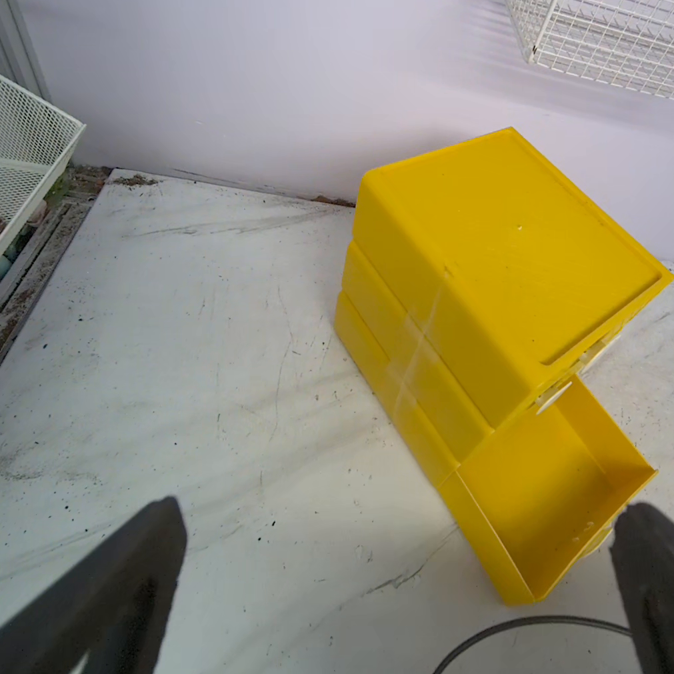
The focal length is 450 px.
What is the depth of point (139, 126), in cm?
57.6
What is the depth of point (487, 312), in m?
0.303
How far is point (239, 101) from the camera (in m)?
0.552
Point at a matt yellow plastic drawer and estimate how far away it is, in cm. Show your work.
Position in the image: (515, 275)
Edges: (398, 163), (588, 358)
Span in pixels = √((588 − 398)² + (358 − 163)²) = 272 px
True span ≈ 20.5 cm
Depth = focal length × true span ÷ span in pixels = 450 × 20.5 ÷ 272 = 33.9 cm
